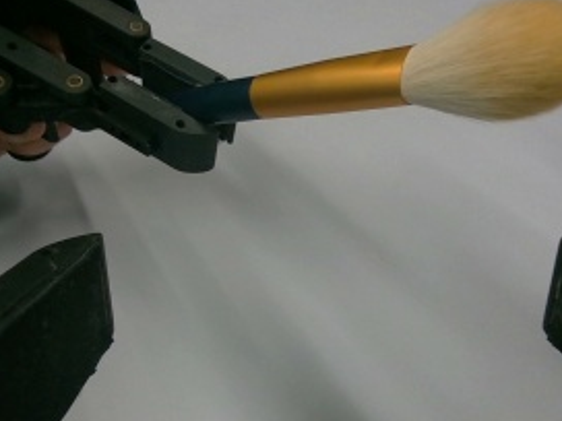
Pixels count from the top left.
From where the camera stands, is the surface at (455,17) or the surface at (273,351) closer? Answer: the surface at (273,351)
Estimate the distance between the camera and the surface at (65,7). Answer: 161 mm
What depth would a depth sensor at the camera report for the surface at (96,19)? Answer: 160 mm
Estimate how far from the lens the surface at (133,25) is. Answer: 160 mm
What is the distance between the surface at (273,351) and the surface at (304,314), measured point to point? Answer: 21 mm
